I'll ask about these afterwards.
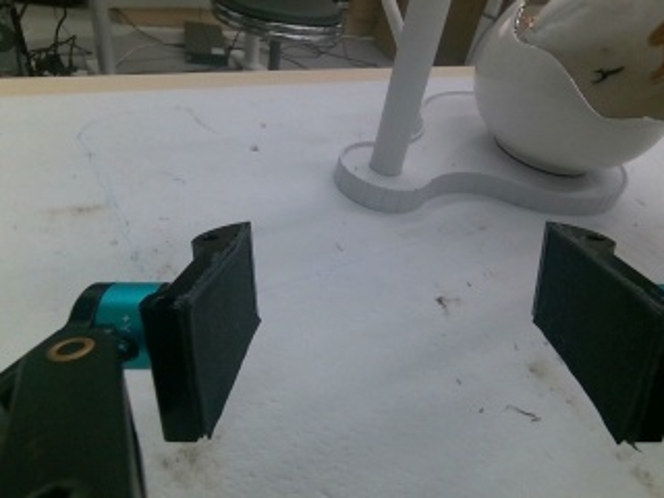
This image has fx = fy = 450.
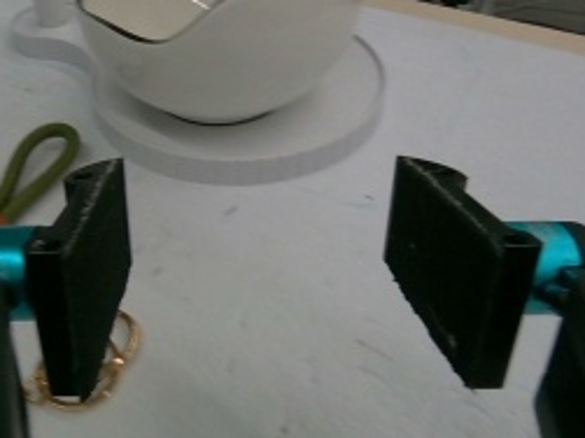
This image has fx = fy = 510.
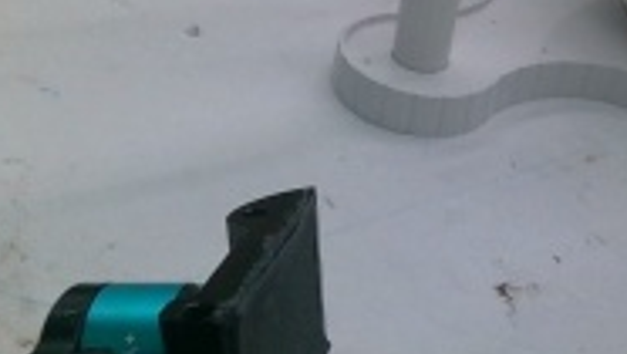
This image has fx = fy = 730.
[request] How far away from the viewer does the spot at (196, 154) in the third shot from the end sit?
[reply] around 279 millimetres
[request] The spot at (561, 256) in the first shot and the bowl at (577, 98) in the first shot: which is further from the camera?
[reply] the bowl at (577, 98) in the first shot
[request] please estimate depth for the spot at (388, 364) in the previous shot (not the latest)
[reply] around 182 millimetres
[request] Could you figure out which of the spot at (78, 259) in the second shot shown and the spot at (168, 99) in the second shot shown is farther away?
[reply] the spot at (168, 99) in the second shot shown
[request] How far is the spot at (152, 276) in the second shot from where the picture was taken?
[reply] around 201 millimetres
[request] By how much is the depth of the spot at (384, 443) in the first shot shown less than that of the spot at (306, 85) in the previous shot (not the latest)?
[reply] 79 millimetres
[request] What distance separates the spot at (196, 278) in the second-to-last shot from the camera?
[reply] around 201 millimetres
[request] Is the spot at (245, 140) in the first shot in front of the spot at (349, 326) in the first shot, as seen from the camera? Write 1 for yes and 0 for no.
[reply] 0
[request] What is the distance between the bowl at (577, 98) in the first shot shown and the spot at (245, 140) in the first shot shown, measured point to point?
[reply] around 207 millimetres
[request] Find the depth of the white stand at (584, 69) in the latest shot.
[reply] around 270 millimetres
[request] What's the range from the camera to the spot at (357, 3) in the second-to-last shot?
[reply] around 227 millimetres
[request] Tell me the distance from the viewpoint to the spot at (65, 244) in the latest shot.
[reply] around 201 millimetres
